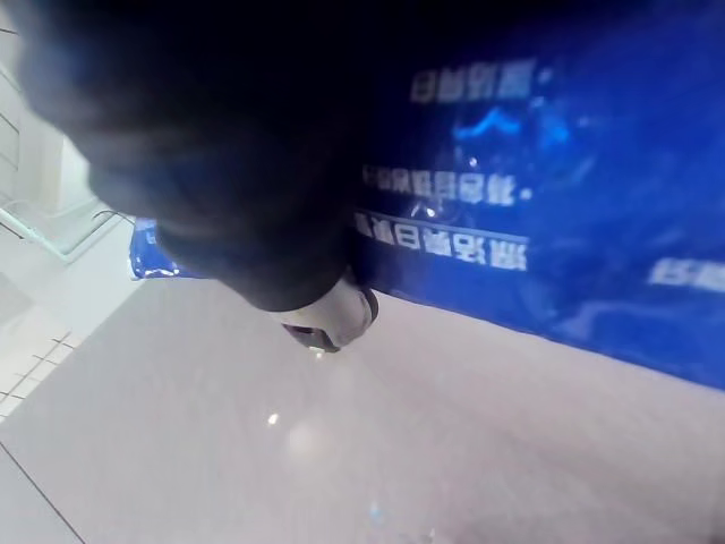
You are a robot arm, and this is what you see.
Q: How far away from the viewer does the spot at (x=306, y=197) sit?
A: Around 61 millimeters.
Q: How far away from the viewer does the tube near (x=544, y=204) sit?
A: Around 56 millimeters.
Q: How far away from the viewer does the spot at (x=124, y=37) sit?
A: Around 37 millimeters.
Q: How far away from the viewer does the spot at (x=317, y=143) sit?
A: Around 57 millimeters.
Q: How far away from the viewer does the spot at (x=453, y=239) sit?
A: Around 67 millimeters.
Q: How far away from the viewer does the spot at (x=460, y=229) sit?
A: Around 65 millimeters.
